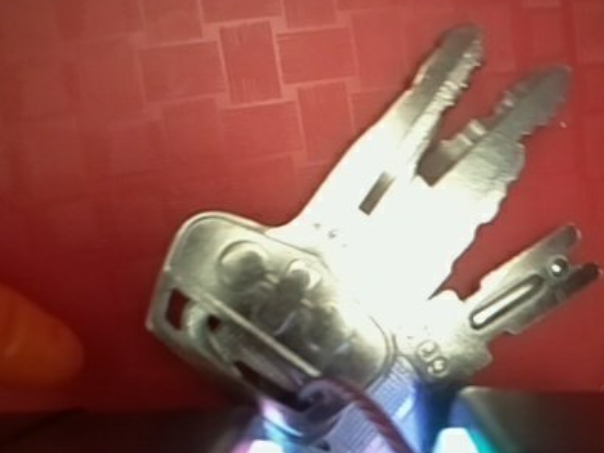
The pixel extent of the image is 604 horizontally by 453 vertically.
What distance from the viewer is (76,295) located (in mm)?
63

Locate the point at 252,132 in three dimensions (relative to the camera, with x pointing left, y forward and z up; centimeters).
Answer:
(0.6, 6.5, 1.2)

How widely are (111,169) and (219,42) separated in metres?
0.020

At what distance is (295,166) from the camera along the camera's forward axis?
6.7 cm

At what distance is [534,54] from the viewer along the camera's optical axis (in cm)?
7.1

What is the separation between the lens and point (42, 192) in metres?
0.062

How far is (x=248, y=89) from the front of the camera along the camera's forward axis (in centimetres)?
6.5

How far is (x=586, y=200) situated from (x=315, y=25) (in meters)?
0.048

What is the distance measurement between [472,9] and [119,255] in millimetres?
57

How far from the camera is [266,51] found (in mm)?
65

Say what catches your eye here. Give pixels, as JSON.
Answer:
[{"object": "silver keys", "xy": [375, 266]}]

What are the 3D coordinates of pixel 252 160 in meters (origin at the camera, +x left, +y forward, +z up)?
(0.006, 0.066, 0.008)

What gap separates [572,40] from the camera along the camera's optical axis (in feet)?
0.237

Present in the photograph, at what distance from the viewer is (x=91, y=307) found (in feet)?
0.208

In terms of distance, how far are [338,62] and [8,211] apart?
0.045 meters
